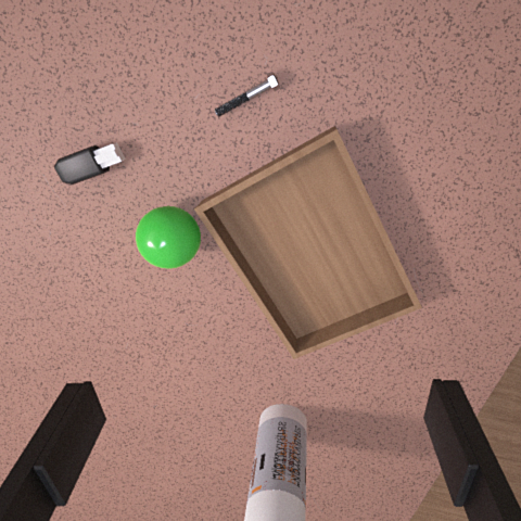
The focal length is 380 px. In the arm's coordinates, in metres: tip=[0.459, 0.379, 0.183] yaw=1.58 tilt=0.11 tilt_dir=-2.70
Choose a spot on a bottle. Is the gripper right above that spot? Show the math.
Bottle: pixel (279, 467)
Spot straight below the gripper: (290, 214)
Error right in the image ~ -0.010 m
Error up in the image ~ -0.181 m
Image right, in the arm's axes = (cos(yaw), sin(yaw)) = (cos(1.58), sin(1.58)) = (-0.009, 1.000)
Image up, in the arm's axes = (-sin(yaw), cos(yaw)) = (-1.000, -0.009)
Move = error right * image right + error up * image up = -0.010 * (-0.009, 1.000) + (-0.181) * (-1.000, -0.009) = (0.181, -0.008) m
New position = tip + move = (0.459, 0.379) + (0.181, -0.008) = (0.640, 0.371) m
Length of the move = sqrt(0.181**2 + (-0.008)**2) = 0.181 m
Lined up (within 0.02 m)? 0.181 >= 0.02, so no
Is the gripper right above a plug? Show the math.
Plug: pixel (87, 163)
Spot straight below the gripper: (290, 214)
Error right in the image ~ -0.133 m
Error up in the image ~ 0.039 m
Image right, in the arm's axes = (cos(yaw), sin(yaw)) = (cos(1.58), sin(1.58)) = (-0.009, 1.000)
Image up, in the arm's axes = (-sin(yaw), cos(yaw)) = (-1.000, -0.009)
Move = error right * image right + error up * image up = -0.133 * (-0.009, 1.000) + 0.039 * (-1.000, -0.009) = (-0.038, -0.133) m
New position = tip + move = (0.459, 0.379) + (-0.038, -0.133) = (0.421, 0.246) m
Length of the move = sqrt((-0.038)**2 + (-0.133)**2) = 0.138 m
Lined up (within 0.02 m)? 0.138 >= 0.02, so no
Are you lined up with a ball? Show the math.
Ball: pixel (168, 237)
Spot straight below the gripper: (290, 214)
Error right in the image ~ -0.075 m
Error up in the image ~ -0.002 m
Image right, in the arm's axes = (cos(yaw), sin(yaw)) = (cos(1.58), sin(1.58)) = (-0.009, 1.000)
Image up, in the arm's axes = (-sin(yaw), cos(yaw)) = (-1.000, -0.009)
Move = error right * image right + error up * image up = -0.075 * (-0.009, 1.000) + (-0.002) * (-1.000, -0.009) = (0.003, -0.075) m
New position = tip + move = (0.459, 0.379) + (0.003, -0.075) = (0.462, 0.304) m
Length of the move = sqrt(0.003**2 + (-0.075)**2) = 0.075 m
Lined up (within 0.02 m)? 0.075 >= 0.02, so no
